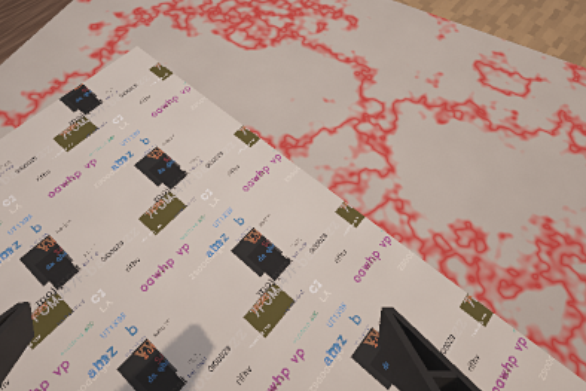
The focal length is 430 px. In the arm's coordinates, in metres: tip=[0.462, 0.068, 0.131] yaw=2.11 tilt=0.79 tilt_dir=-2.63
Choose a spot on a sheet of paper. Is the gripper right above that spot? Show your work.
Sheet of paper: pixel (168, 326)
Where the gripper would land if lowered vertically: (211, 352)
Error right in the picture: about -0.020 m
Error up in the picture: about 0.012 m
Picture right, in the arm's axes = (cos(yaw), sin(yaw)) = (cos(2.11), sin(2.11)) = (-0.513, 0.858)
Picture up, in the arm's axes = (-sin(yaw), cos(yaw)) = (-0.858, -0.513)
Move = error right * picture right + error up * picture up = -0.020 * (-0.513, 0.858) + 0.012 * (-0.858, -0.513) = (0.000, -0.023) m
Target = tip + move = (0.462, 0.068) + (0.000, -0.023) = (0.462, 0.045) m
Length of the move = sqrt(0.000^2 + (-0.023)^2) = 0.023 m
Lined up (within 0.02 m)? 0.023 >= 0.02, so no
